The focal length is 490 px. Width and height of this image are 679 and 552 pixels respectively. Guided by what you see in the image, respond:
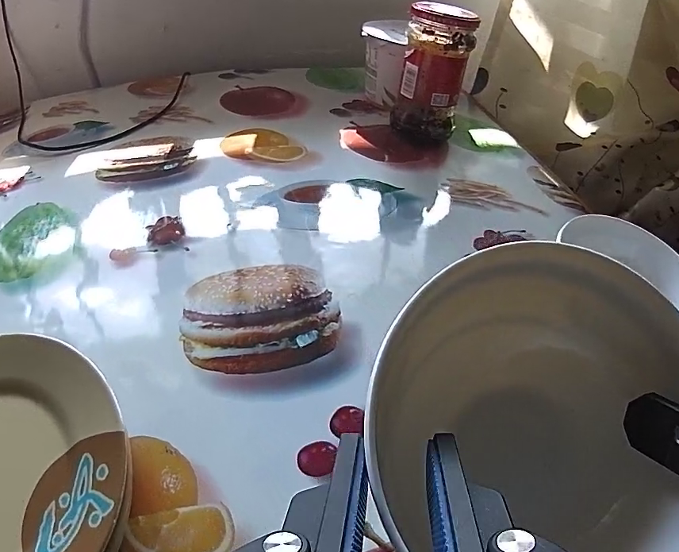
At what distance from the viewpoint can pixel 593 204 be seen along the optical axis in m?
0.56

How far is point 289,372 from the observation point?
10.02 inches

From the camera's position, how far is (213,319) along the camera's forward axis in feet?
0.91

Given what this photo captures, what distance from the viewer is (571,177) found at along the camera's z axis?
0.56 metres

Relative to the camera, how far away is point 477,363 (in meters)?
0.14

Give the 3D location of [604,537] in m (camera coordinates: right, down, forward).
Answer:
(0.084, 0.083, 0.123)

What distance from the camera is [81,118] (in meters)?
0.47

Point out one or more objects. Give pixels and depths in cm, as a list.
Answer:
- large white bowl [546,396]: 14.4 cm
- red-lidded jar [435,71]: 41.0 cm
- brown coaster [78,523]: 15.5 cm
- white cup [384,55]: 47.2 cm

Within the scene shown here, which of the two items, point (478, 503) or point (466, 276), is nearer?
point (478, 503)

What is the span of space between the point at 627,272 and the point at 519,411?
5.6 cm

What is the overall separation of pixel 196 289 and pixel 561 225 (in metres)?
0.29

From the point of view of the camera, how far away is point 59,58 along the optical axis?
0.52 metres

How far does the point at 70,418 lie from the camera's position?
191 mm

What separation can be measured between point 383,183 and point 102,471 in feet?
1.01

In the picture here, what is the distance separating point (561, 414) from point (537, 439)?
1.2 cm

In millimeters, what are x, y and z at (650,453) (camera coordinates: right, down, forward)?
(93, 52, 118)

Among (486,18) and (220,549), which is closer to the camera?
(220,549)

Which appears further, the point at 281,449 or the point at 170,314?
the point at 170,314
